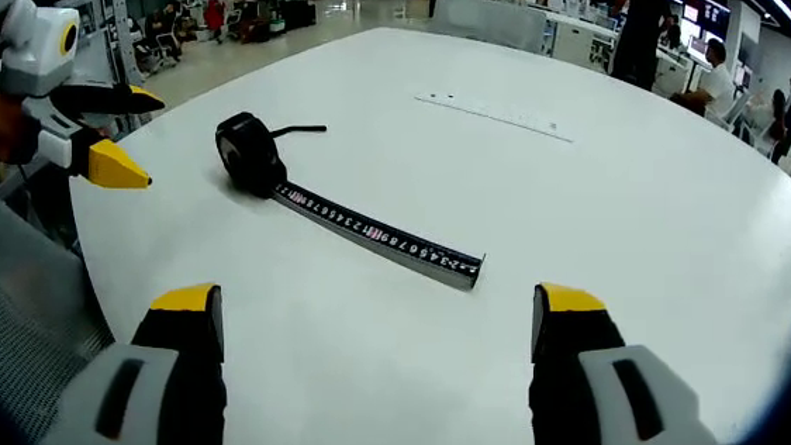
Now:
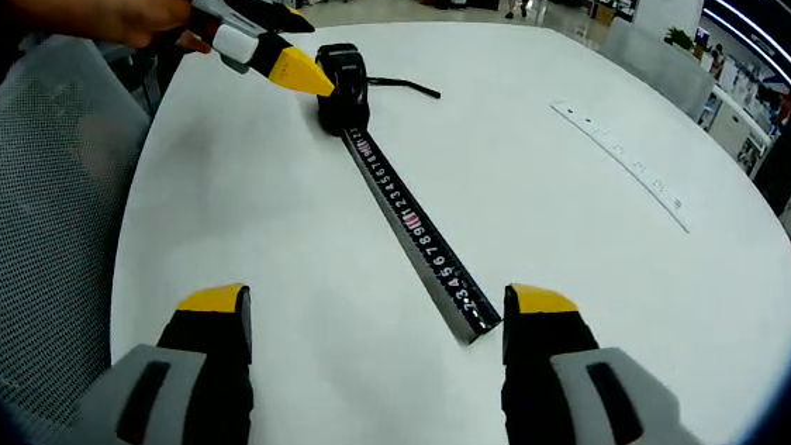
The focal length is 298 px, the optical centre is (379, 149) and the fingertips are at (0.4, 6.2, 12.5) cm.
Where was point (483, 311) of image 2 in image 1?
[467, 262]
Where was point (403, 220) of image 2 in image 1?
[368, 236]
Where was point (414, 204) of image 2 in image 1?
[368, 221]
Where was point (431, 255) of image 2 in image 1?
[405, 248]
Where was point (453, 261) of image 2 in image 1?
[424, 243]
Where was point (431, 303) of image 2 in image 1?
[423, 278]
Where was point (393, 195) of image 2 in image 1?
[347, 222]
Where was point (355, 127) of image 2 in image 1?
[279, 183]
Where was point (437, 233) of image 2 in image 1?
[398, 231]
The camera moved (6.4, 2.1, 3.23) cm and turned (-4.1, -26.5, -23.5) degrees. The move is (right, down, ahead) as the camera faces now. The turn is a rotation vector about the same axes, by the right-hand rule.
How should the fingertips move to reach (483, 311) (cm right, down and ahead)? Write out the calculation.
Match in image 1: (467, 262)
Lens distortion: too large to triangulate
Estimated depth ≈ 16.2 cm
Right of the camera ≈ 6.7 cm
Down from the camera ≈ 10.4 cm
Offset = (right, down, depth) - fingertips = (6.7, 10.4, 16.2) - (0.4, 6.2, 12.5) = (6.3, 4.2, 3.7) cm
Would the fingertips close on that exact spot? no
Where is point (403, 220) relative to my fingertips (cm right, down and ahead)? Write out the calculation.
Match in image 1: (368, 236)
Lens distortion: small
With the camera's turn undone = (368, 236) rotated by (4.1, 26.5, 23.5) degrees = (476, 236)
Parallax in x = 476 - 403 = 73 px
Pixels from centre = 476 - 379 = 97 px
Depth = (focal length * move right - pixels from centre * move ahead) / parallax = (298 * 6.4 - 97 * 3.23) / 73 = (1907.2 - 313.31) / 73 = 1593.89 / 73 = 21.8 cm
Right of the camera = (x - centre x) * depth / focal length = (403 - 379) * 21.8 / 298 = 1.8 cm
Down from the camera = (y - centre y) * depth / focal length = (220 - 149) * 21.8 / 298 = 5.2 cm
Offset = (right, down, depth) - fingertips = (1.8, 5.2, 21.8) - (0.4, 6.2, 12.5) = (1.4, -1.0, 9.3) cm
Would the fingertips close on that exact spot? no
